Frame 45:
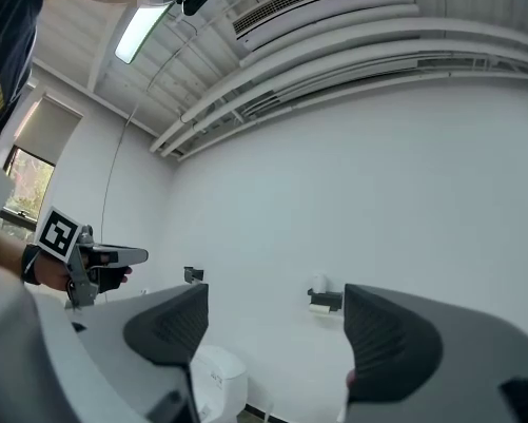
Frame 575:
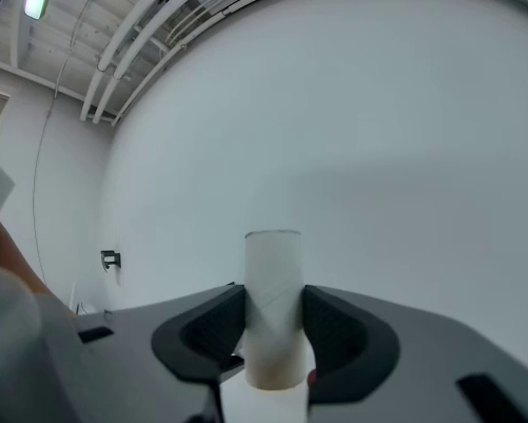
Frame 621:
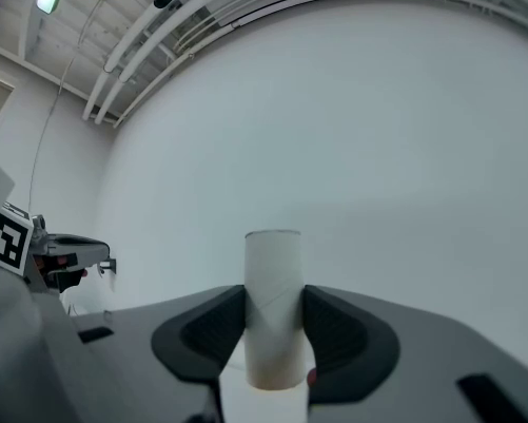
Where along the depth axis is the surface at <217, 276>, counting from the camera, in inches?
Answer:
16.0
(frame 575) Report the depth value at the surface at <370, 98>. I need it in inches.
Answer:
9.9
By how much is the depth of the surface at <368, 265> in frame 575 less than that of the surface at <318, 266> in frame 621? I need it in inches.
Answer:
2.5
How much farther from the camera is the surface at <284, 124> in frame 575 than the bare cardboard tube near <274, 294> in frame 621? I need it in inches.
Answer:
9.7
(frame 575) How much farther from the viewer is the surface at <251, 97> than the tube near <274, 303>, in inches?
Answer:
12.1
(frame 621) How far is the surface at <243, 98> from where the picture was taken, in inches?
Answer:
19.3
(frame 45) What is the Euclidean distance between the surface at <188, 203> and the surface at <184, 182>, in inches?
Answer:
15.8
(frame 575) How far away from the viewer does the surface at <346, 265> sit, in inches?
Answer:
10.1
